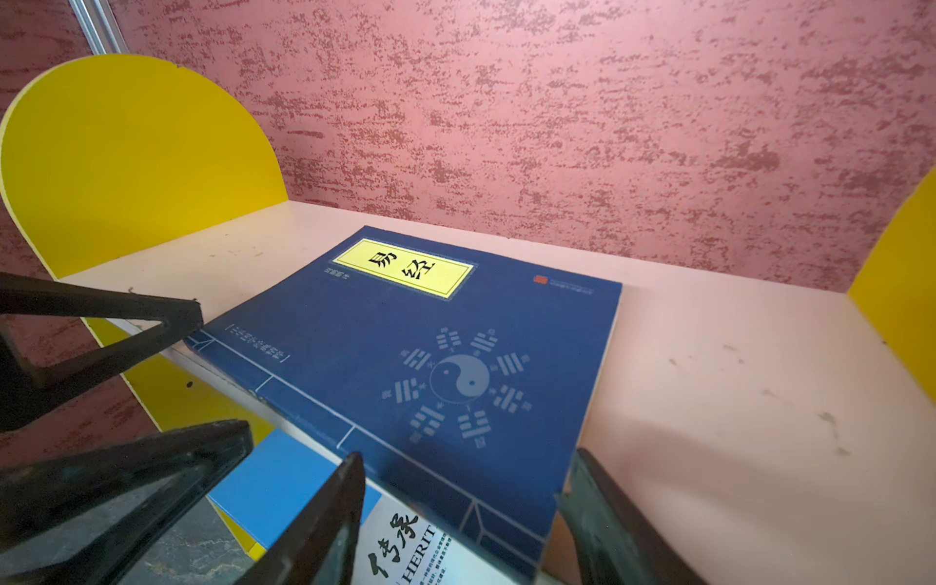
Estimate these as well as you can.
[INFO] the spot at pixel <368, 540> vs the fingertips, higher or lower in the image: lower
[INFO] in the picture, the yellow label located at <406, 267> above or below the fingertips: above
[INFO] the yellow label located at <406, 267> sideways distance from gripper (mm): 36 to the left
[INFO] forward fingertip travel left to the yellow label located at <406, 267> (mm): 124
